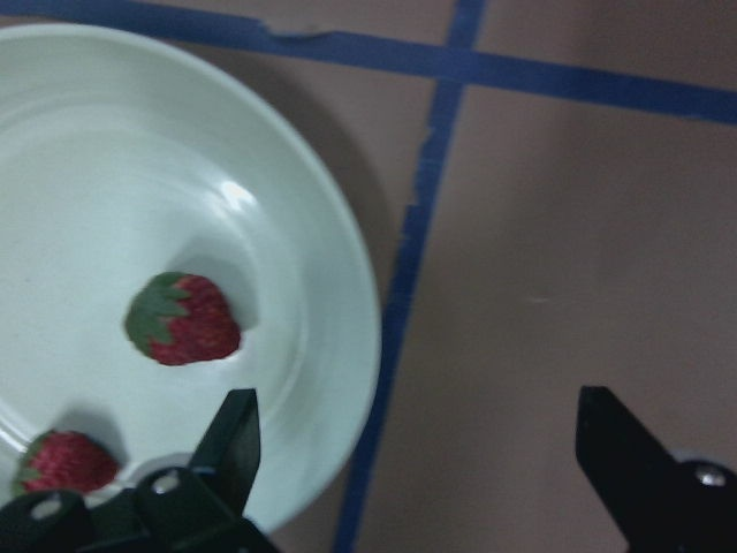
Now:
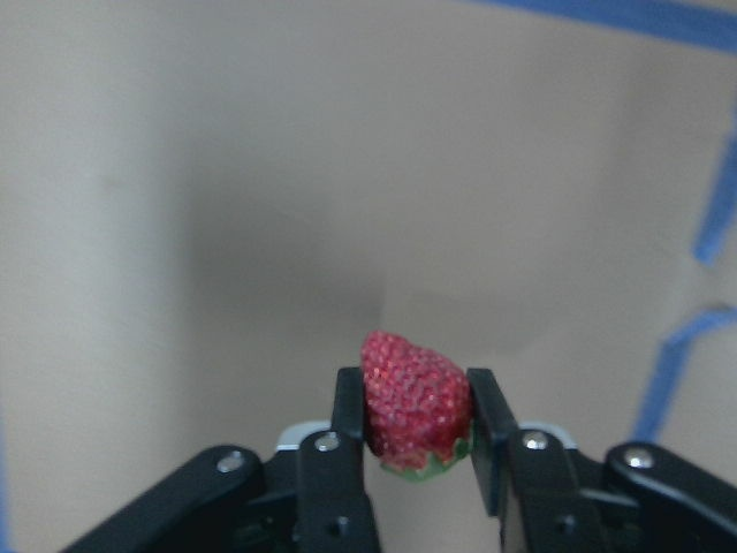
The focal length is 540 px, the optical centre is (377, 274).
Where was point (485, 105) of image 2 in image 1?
out of view
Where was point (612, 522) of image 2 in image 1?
on the gripper
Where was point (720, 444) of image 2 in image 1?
out of view
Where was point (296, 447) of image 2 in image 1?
on the gripper
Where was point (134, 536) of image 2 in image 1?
on the gripper
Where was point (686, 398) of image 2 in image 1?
out of view
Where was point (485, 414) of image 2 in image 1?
on the gripper
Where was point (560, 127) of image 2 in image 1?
out of view
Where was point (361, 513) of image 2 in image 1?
on the gripper
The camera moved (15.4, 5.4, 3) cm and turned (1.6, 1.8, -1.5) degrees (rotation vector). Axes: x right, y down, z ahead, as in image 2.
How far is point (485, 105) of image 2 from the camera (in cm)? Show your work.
Match in image 1: out of view, so can't triangulate
Depth by eye ≈ 15.7 cm
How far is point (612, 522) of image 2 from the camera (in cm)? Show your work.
Match in image 1: it moves with the camera, so can't triangulate
Depth by eye ≈ 9.9 cm
